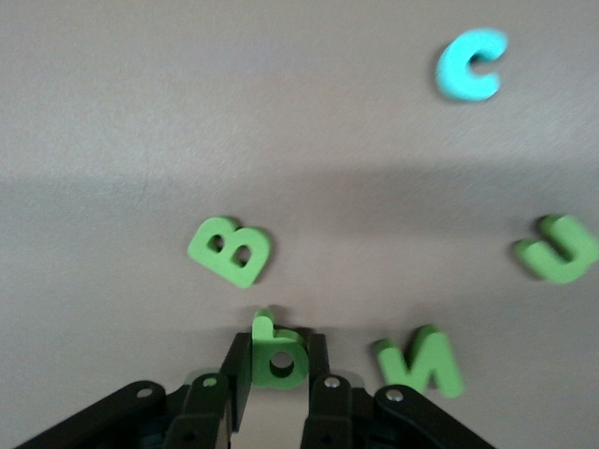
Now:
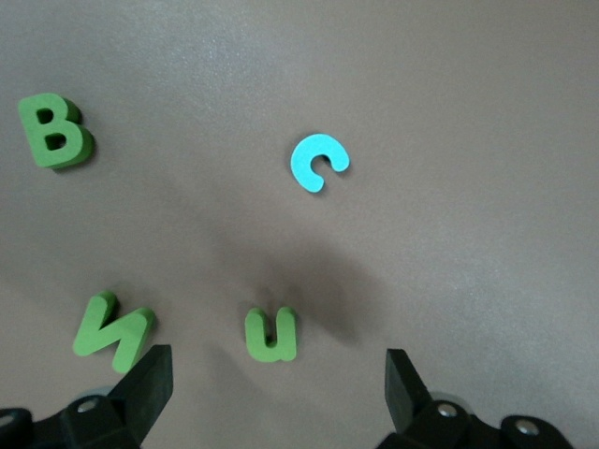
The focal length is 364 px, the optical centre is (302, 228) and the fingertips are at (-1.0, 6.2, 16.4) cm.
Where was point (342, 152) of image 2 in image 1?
[491, 35]
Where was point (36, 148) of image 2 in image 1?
[231, 275]
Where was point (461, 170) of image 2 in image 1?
out of view
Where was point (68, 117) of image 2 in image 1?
[234, 228]
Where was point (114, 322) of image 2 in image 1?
[416, 358]
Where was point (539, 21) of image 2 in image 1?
out of view
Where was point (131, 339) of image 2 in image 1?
[444, 360]
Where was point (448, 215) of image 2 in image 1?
out of view
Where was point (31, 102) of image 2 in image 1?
[198, 241]
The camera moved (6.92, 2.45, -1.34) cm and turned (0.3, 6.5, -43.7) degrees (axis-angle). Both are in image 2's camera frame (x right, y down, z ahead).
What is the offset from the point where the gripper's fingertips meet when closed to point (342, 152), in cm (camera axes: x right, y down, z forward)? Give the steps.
Match in image 1: (491, 35)
Lens distortion: small
Without the rotation = (491, 35) rotated by (-0.3, -6.5, 43.7) degrees = (517, 207)
Disparity in x = 517 - 342 = 175 px
Pixels from centre = 517 - 302 = 215 px
Depth = (focal length · move right - pixels from centre · move ahead) / disparity = (364 · 6.92 - 215 · (-1.34)) / 175 = (2518.88 - (-288.1)) / 175 = 2806.98 / 175 = 16.0 cm
Right of the camera = (x - centre x) · depth / focal length = (342 - 302) · 16.0 / 364 = 1.8 cm
Down from the camera = (y - centre y) · depth / focal length = (152 - 228) · 16.0 / 364 = -3.3 cm
From the fingertips = (right, down, depth) - fingertips = (1.8, -3.3, 16.0) - (-1.0, 6.2, 16.4) = (2.8, -9.5, -0.4) cm
Between the fingers? no
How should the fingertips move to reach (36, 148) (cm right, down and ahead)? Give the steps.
Match in image 1: (231, 275)
Lens distortion: small
Without the rotation = (231, 275) rotated by (-0.3, -6.5, 43.7) degrees = (177, 199)
Disparity in x = 177 - 36 = 141 px
Pixels from centre = 177 - 302 = -125 px
Depth = (focal length · move right - pixels from centre · move ahead) / disparity = (364 · 6.92 - (-125) · (-1.34)) / 141 = (2518.88 - 167.5) / 141 = 2351.38 / 141 = 16.7 cm
Right of the camera ≈ -12.4 cm
Down from the camera ≈ -3.7 cm
From the fingertips = (right, down, depth) - fingertips = (-12.4, -3.7, 16.7) - (-1.0, 6.2, 16.4) = (-11.4, -9.9, 0.3) cm
Between the fingers? no
